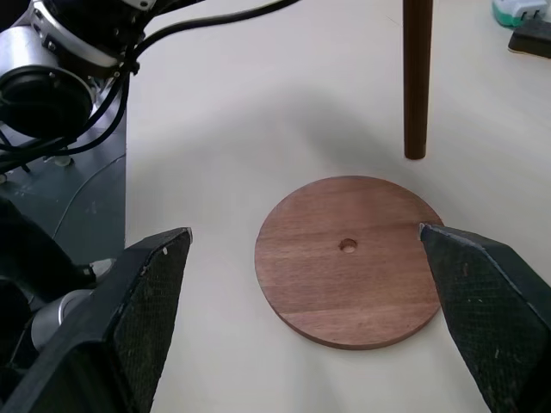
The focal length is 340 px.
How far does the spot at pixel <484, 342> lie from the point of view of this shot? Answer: 7.1 centimetres
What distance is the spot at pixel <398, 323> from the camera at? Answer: 20.1 centimetres
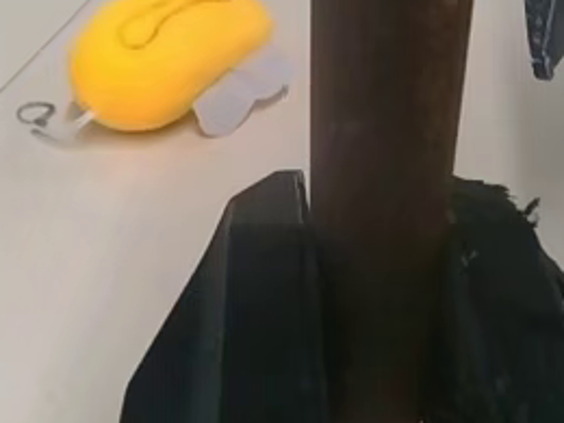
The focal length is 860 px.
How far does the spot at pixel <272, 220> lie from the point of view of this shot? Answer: 8.4 centimetres
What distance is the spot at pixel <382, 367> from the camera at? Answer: 8.2 centimetres
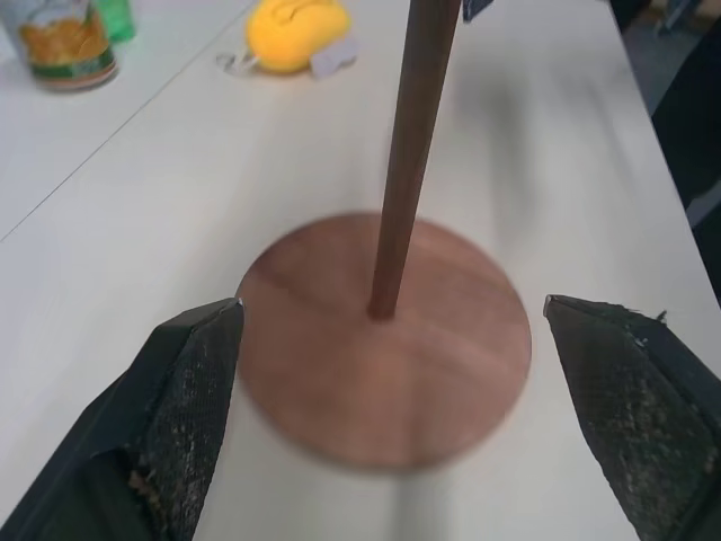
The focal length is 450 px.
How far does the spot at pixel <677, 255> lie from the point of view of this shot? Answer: 29.0 centimetres
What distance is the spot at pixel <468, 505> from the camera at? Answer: 18.3 centimetres
